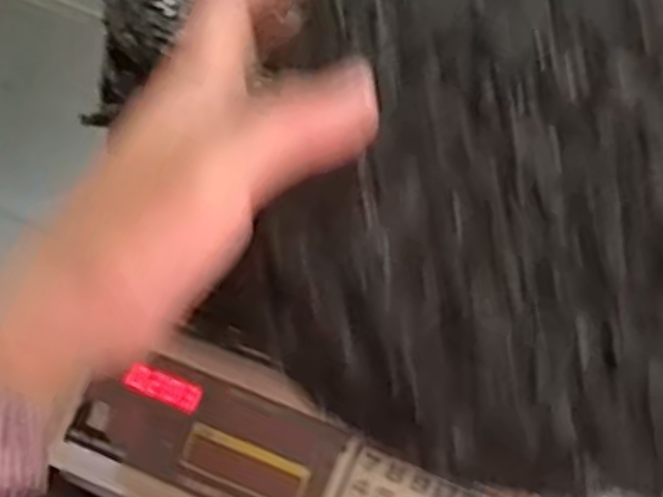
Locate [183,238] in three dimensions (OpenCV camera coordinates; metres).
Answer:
(-0.043, -0.003, 0.276)

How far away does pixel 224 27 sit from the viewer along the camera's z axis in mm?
318

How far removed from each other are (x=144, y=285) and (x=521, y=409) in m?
0.116

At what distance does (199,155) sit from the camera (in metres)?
0.273

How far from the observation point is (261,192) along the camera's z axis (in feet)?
0.937

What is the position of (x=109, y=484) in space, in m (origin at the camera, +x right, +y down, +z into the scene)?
(-0.153, 0.162, 0.649)

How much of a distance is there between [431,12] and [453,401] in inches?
4.98

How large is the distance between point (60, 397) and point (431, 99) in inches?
5.94

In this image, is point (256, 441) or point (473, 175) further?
point (256, 441)

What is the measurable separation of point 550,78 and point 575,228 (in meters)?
0.051

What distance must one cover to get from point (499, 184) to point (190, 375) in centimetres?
38.8

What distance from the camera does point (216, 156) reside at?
27.5 cm

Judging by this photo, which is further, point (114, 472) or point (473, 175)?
point (114, 472)

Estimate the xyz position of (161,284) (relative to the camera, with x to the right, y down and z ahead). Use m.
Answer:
(-0.051, 0.011, 0.284)

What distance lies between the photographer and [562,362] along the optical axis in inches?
11.41

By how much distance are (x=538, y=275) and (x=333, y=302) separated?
6.1 cm

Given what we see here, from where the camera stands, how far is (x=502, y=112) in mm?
312

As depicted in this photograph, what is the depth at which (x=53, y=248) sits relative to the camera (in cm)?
28.1

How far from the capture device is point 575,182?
306 mm

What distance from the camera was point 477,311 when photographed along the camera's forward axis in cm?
29.2
